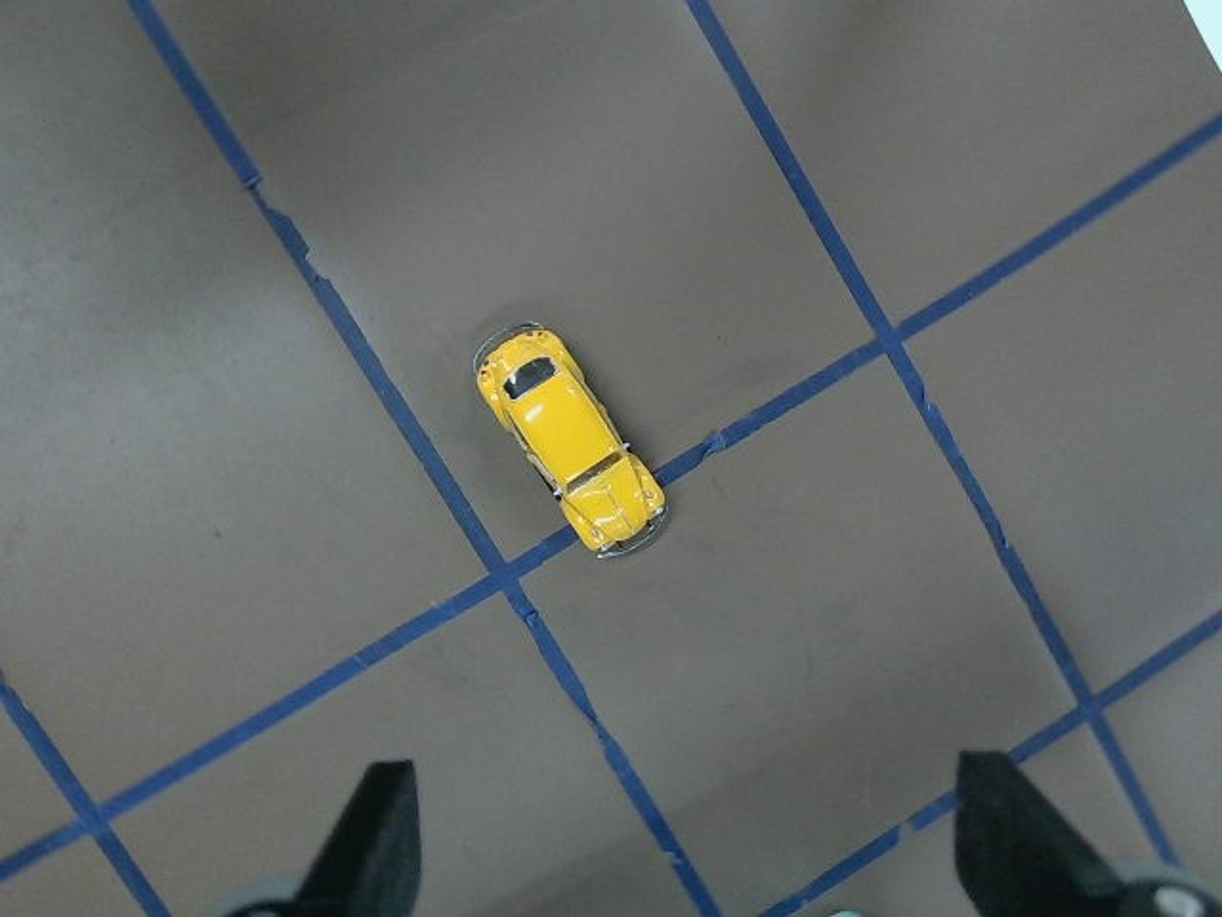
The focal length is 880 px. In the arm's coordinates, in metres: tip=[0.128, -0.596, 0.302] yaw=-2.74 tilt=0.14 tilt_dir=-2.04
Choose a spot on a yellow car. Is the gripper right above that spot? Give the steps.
Yellow car: at (527, 377)
Spot straight below the gripper: (578, 567)
Error right in the image ≈ -0.026 m
Error up in the image ≈ 0.097 m
Image right, in the arm's axes = (cos(yaw), sin(yaw)) = (cos(-2.74), sin(-2.74)) = (-0.920, -0.391)
Image up, in the arm's axes = (-sin(yaw), cos(yaw)) = (0.391, -0.920)
Move = error right · image right + error up · image up = -0.026 · (-0.920, -0.391) + 0.097 · (0.391, -0.920) = (0.062, -0.079) m
Goal = tip + move = (0.128, -0.596) + (0.062, -0.079) = (0.190, -0.675) m
Distance to move = √(0.062² + (-0.079)²) = 0.100 m
Lined up (within 0.02 m)? 0.100 ≥ 0.02, so no
